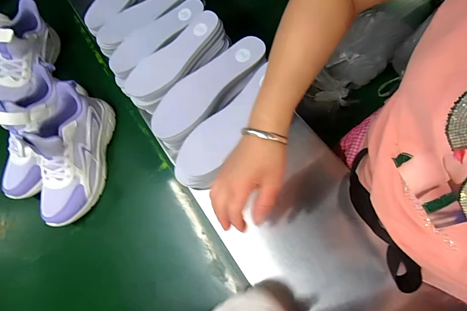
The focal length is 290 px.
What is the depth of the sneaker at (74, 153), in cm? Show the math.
Opposite edges: (77, 84), (52, 227)
True span parallel to the image plane ≈ 26.8 cm
Span in pixels = √((77 - 52)² + (227 - 84)²) = 145 px
Distance from the camera = focal length · true span / span in pixels = 290 · 26.8 / 145 = 53.6 cm
